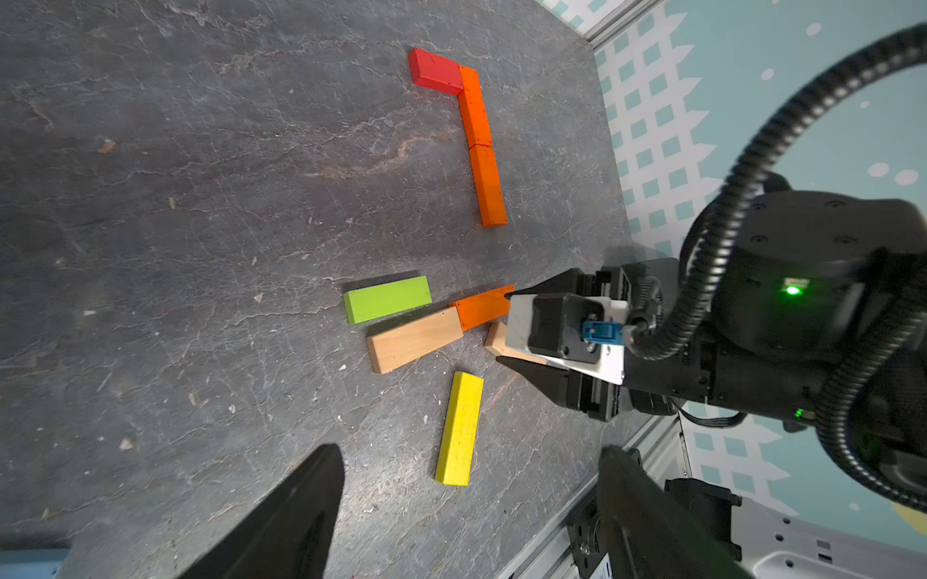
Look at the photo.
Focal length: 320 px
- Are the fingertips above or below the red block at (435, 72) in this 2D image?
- below
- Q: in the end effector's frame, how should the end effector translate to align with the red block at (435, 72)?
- 3.4 cm left; 11.8 cm up
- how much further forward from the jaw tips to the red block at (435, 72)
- around 34.2 cm
